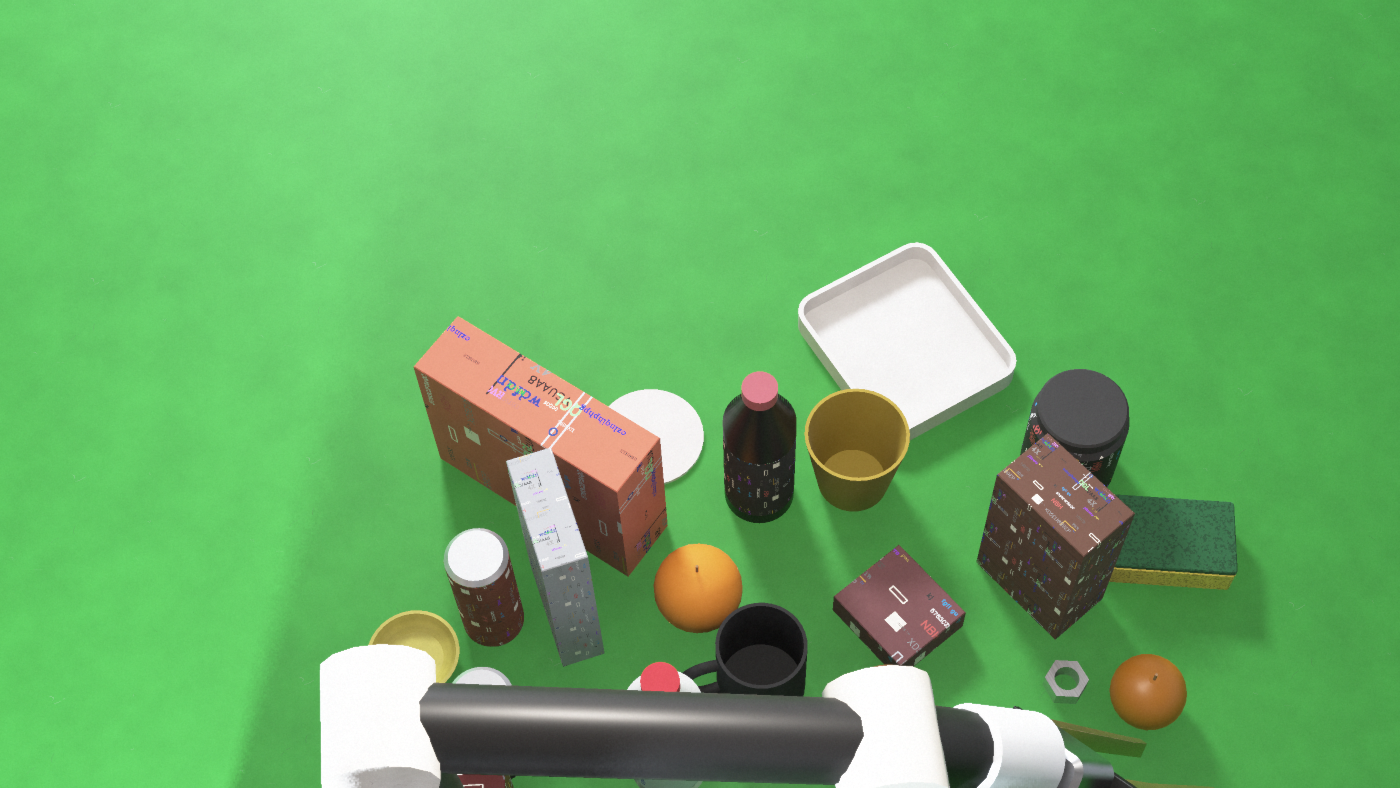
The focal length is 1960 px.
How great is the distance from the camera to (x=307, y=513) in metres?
1.768

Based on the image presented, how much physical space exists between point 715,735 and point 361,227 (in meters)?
0.928

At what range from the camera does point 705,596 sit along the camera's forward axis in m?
1.648

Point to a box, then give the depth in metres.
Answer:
(898,610), 1.675 metres

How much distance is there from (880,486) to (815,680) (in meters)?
0.177

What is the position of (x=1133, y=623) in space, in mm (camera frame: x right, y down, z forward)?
(375, 198, 1697)

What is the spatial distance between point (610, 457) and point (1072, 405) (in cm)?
40.3

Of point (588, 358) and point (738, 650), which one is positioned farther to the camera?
point (588, 358)

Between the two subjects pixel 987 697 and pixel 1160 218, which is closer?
pixel 987 697

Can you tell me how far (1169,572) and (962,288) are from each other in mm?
335

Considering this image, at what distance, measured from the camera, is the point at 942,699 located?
5.468 ft

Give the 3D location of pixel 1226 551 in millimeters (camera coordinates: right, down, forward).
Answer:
(453, 135, 1688)

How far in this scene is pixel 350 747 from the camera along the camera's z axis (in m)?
1.087

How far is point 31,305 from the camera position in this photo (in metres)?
1.885

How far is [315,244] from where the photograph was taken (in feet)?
6.276

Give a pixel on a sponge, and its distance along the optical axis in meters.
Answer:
[1178, 543], 1.693 meters

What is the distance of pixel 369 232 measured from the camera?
1918 mm

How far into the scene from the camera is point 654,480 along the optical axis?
5.426 feet
